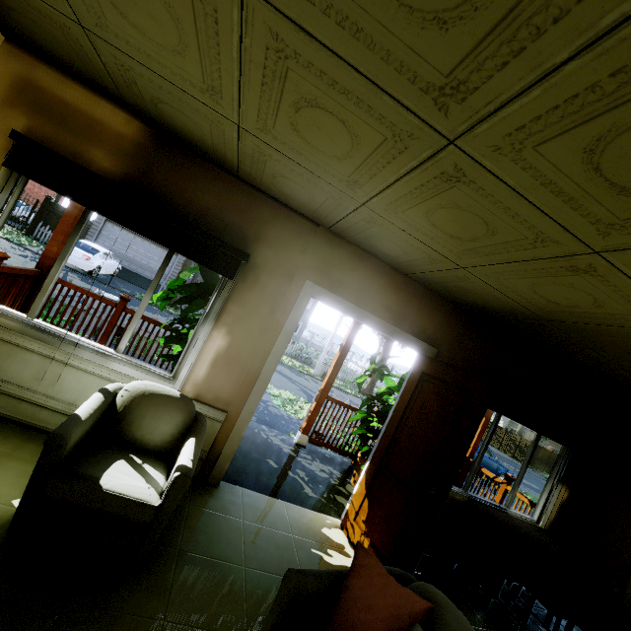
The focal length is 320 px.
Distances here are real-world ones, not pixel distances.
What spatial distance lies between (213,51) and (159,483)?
2.47 m

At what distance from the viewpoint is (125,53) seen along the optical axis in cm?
193

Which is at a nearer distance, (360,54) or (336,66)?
(360,54)

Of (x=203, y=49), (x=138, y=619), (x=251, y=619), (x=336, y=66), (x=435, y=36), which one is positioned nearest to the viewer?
(x=435, y=36)

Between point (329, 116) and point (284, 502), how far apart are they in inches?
140

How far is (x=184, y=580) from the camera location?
6.62 ft

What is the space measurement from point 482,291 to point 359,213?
137cm

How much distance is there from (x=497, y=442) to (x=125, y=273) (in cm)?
3689

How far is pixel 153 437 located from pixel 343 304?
2.06 m

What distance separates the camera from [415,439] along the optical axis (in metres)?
3.19

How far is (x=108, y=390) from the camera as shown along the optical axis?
7.58 feet

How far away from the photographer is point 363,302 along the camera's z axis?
339 cm

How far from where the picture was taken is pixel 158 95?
222 cm

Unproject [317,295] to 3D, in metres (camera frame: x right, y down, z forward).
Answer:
(0.03, -0.21, 3.25)

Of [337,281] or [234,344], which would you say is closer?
[234,344]

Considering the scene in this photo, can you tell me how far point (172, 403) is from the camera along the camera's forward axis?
2.39m

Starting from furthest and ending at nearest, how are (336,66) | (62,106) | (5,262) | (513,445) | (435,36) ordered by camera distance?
(513,445), (5,262), (62,106), (336,66), (435,36)

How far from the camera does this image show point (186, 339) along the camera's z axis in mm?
3791

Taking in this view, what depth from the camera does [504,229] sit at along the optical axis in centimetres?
183

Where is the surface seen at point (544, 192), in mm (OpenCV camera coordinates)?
(1032, -553, 1421)

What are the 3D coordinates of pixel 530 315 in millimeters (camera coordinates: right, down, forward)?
(1994, 5, 2920)

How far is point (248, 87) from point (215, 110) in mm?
509
